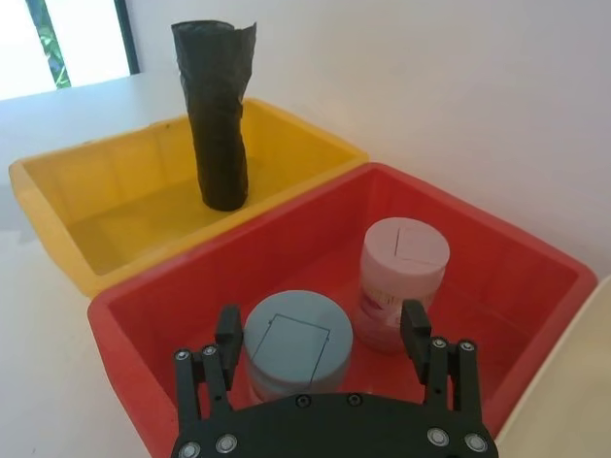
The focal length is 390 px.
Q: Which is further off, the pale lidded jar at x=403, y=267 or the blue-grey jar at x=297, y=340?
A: The pale lidded jar.
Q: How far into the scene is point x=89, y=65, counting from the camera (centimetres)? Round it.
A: Its depth is about 111 cm.
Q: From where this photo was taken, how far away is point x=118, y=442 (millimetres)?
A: 209 mm.
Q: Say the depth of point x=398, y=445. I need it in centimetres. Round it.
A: Close to 10 cm.
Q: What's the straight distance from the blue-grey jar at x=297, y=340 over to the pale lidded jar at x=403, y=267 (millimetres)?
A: roughly 76 mm
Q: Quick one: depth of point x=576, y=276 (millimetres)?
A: The depth is 231 mm.
